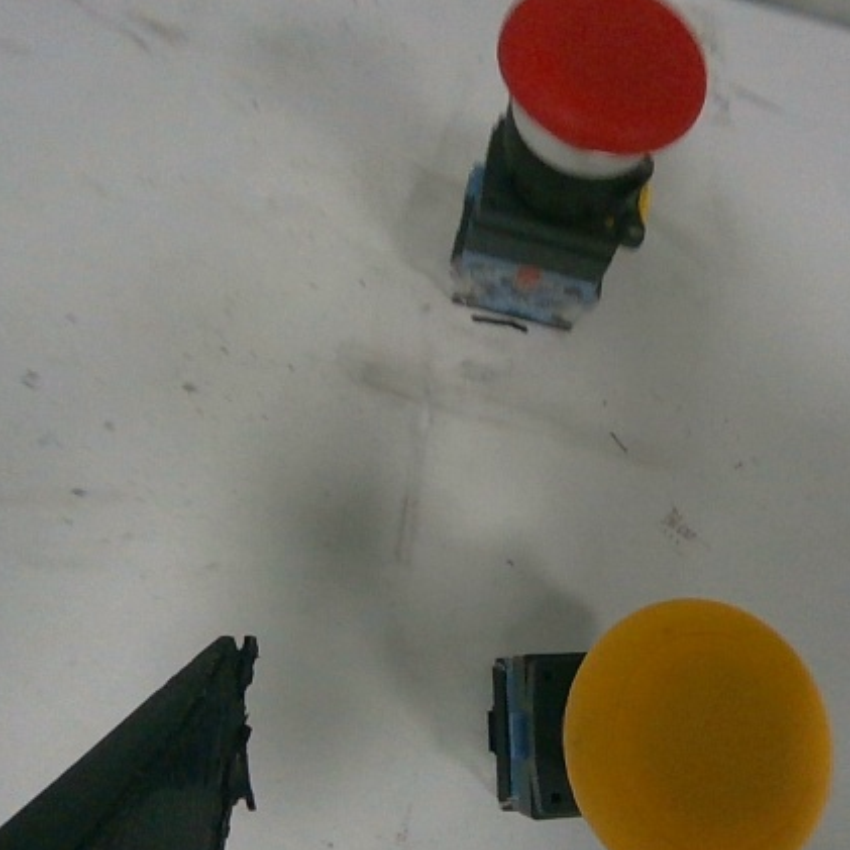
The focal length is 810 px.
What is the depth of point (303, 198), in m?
0.208
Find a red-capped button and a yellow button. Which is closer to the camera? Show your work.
Red-capped button: at (600, 63), depth ≈ 14.3 cm
Yellow button: at (699, 741), depth ≈ 10.7 cm
Comparison: 10.7 < 14.3
Closer: yellow button
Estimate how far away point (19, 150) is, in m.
0.199
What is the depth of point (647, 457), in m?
0.203
